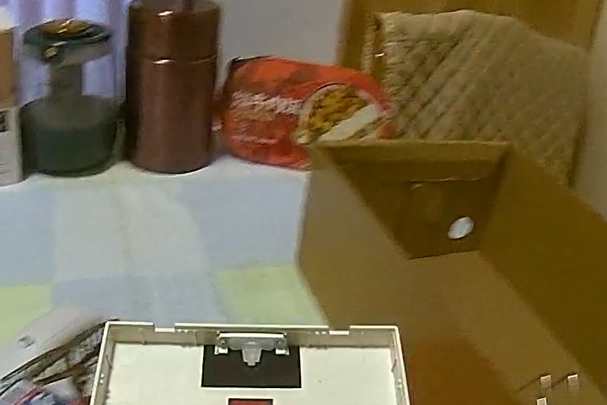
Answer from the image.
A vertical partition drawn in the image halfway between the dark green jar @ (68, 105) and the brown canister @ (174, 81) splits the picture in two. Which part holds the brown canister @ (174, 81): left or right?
right
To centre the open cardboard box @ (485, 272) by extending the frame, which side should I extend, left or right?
right
